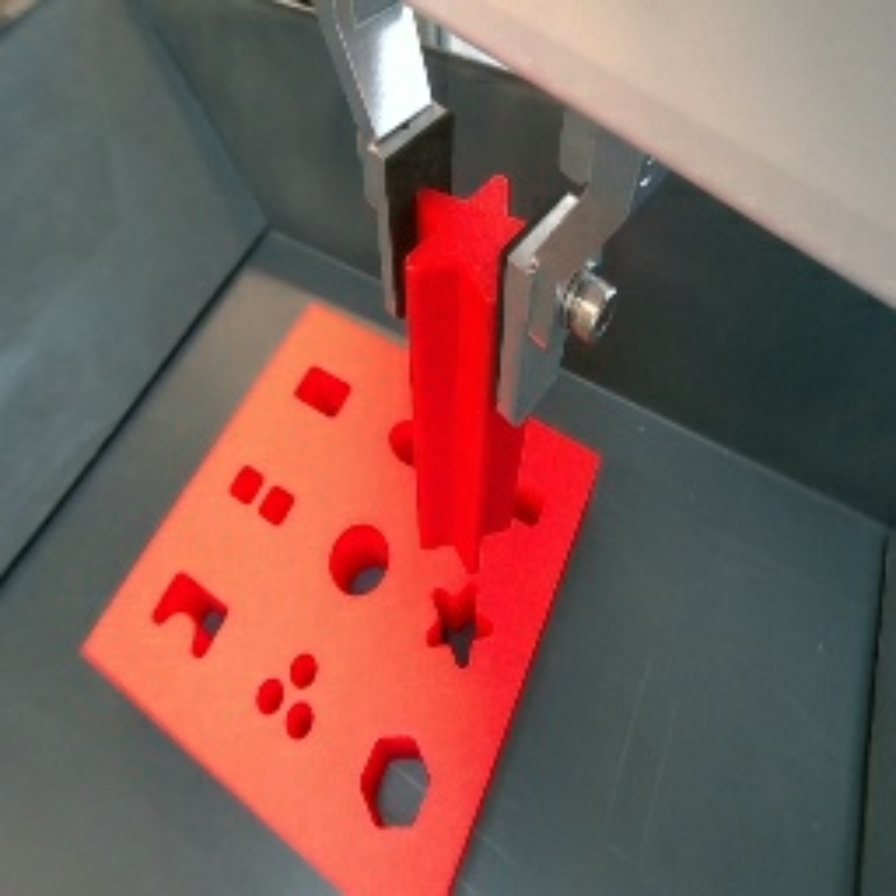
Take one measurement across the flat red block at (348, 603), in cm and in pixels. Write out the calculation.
True size ≈ 22.7 cm
Edges: (175, 505), (516, 700)
Size in pixels = sqrt((516 - 175)^2 + (700 - 505)^2) = 393 px
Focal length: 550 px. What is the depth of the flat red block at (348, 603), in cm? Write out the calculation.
Depth = focal length * true size / size in pixels = 550 * 22.7 / 393 = 31.8 cm
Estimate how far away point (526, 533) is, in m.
0.327
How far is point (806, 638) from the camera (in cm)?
34.1
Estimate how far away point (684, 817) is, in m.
0.304
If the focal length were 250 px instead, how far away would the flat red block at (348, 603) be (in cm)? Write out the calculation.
Depth = focal length * true size / size in pixels = 250 * 22.7 / 393 = 14.4 cm
